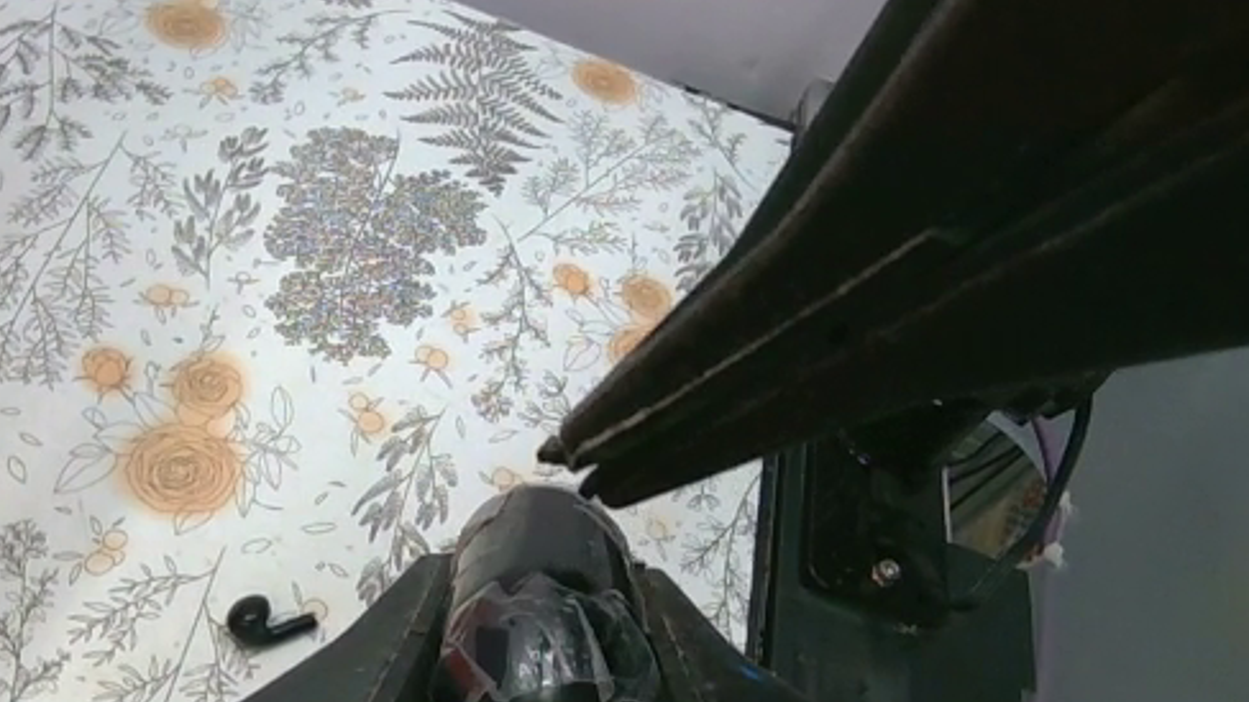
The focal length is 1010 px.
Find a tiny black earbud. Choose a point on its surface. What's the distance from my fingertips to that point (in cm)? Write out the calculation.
Where the fingertips would meet: at (544, 584), depth: about 14.9 cm
Tiny black earbud: at (252, 626), depth: about 34.8 cm
Forward = object depth - fingertip depth = 34.8 - 14.9 = 19.9 cm
Right of the fingertips: about -10.3 cm
Down from the fingertips: about 3.9 cm
Total distance = sqrt(forward^2 + right^2 + down^2) = sqrt(19.9^2 + (-10.3)^2 + 3.9^2) = 22.7 cm
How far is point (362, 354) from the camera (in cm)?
44.0
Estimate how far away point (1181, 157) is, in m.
0.065
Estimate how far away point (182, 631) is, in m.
0.350
